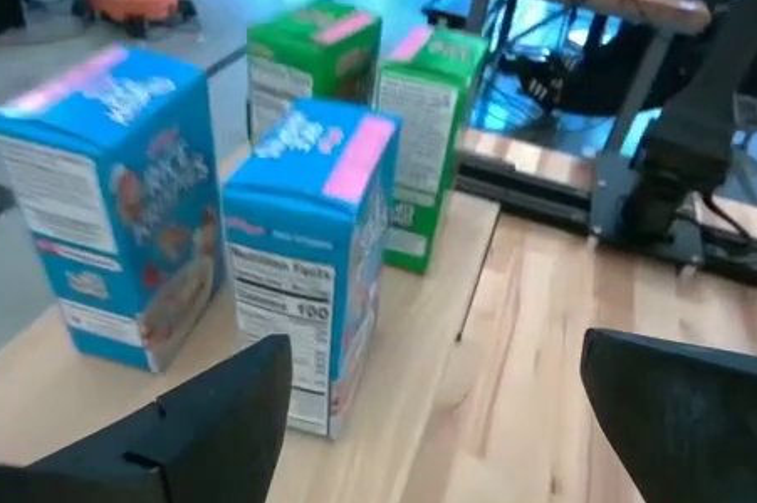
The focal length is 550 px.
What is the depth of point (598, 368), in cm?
10.0
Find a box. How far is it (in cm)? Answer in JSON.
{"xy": [103, 134], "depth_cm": 17.7}
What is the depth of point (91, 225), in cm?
19.4
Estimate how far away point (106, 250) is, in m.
0.20
